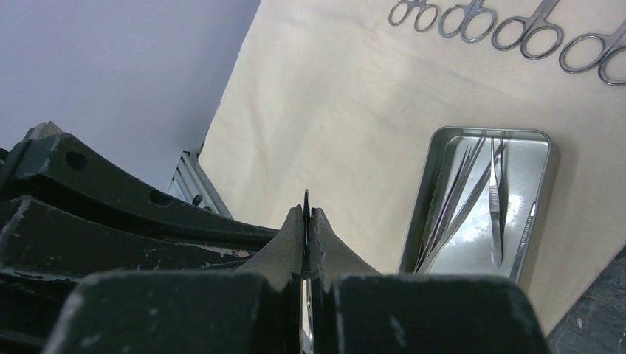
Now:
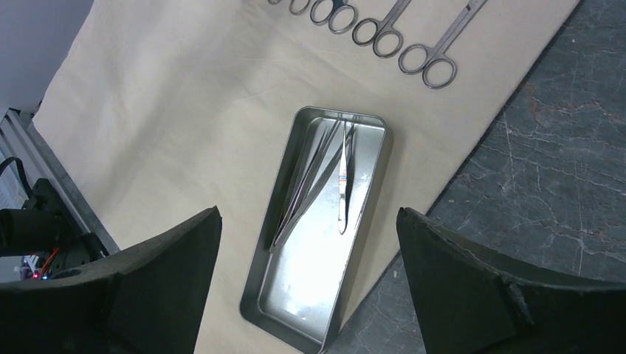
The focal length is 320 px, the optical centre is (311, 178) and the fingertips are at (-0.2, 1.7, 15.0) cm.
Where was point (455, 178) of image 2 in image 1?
out of view
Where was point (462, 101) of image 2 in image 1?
out of view
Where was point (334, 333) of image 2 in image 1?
out of view
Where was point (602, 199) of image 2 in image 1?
out of view
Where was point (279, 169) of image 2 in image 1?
[417, 195]
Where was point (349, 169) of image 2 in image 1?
[501, 192]
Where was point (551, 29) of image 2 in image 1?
out of view
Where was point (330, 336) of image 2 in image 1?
out of view
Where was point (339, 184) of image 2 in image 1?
[489, 210]
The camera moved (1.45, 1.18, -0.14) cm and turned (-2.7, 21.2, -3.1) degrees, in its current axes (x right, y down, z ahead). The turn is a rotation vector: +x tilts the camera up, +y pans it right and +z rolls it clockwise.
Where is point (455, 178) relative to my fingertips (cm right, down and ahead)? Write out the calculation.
In image 1: out of view, so can't triangulate
Estimated depth ≈ 25.5 cm
Right of the camera ≈ 11.6 cm
Down from the camera ≈ 0.1 cm
From the fingertips = (right, down, depth) − fingertips = (11.6, 0.1, 25.5) − (-0.2, 1.7, 15.0) = (11.8, -1.6, 10.5) cm
Between the fingers? no
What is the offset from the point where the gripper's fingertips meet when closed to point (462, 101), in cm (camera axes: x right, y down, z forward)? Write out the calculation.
In image 1: out of view, so can't triangulate
Estimated depth ≈ 25.9 cm
Right of the camera = (x − centre x) × depth / focal length = (462 − 311) × 25.9 / 320 = 12.2 cm
Down from the camera = (y − centre y) × depth / focal length = (101 − 178) × 25.9 / 320 = -6.2 cm
From the fingertips = (right, down, depth) − fingertips = (12.2, -6.2, 25.9) − (-0.2, 1.7, 15.0) = (12.4, -7.9, 10.9) cm
Between the fingers? no
